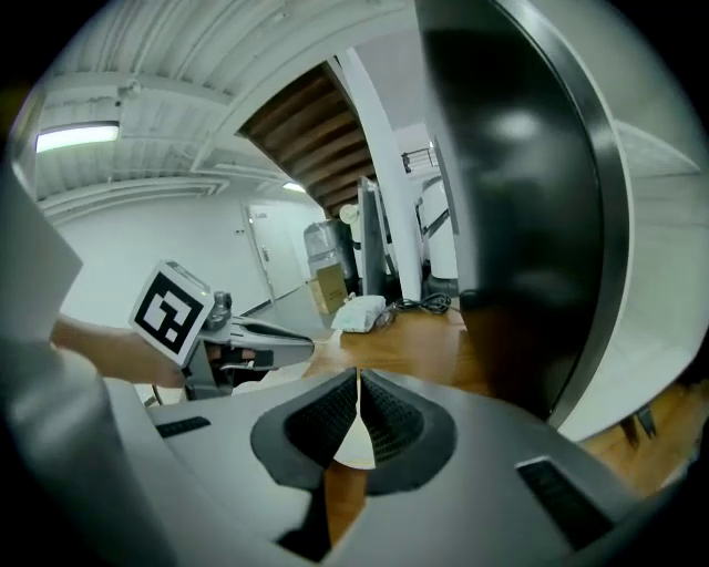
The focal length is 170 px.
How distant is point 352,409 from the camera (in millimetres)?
93

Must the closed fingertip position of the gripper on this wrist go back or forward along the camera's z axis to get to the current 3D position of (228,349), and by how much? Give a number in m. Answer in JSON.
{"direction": "forward", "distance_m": 0.038}

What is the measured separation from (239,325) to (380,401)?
7.07 inches

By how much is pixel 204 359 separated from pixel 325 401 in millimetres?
145

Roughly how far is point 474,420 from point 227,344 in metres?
0.196

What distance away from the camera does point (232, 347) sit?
5.72 inches

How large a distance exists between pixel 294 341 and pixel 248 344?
0.057 m

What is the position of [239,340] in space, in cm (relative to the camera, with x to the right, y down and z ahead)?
(-11.8, 5.5, 14.9)

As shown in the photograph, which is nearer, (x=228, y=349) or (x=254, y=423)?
(x=254, y=423)

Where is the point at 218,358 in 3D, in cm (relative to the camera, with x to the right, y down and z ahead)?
(-14.0, 7.3, 13.8)

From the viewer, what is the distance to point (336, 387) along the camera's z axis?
7.9 centimetres

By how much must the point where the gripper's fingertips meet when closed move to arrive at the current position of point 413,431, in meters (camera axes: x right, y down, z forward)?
(0.032, 0.007, -0.051)

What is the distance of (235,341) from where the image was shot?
0.145 m

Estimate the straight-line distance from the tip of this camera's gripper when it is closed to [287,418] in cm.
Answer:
5.8

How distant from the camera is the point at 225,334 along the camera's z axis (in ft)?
0.476

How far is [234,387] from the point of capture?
15.4cm

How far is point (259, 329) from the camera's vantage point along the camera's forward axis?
7.85 inches

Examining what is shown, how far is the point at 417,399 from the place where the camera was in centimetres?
6.4

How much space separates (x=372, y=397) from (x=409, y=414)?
0.027m

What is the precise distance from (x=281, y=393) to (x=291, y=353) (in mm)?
133

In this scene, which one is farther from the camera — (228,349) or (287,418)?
(228,349)

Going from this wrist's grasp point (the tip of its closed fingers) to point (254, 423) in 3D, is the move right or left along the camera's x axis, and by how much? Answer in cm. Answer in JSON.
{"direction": "left", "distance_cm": 2.9}

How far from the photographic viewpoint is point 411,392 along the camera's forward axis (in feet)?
0.230

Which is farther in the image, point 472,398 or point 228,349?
point 228,349

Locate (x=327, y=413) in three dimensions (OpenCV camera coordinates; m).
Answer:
(-0.013, 0.062, 0.071)
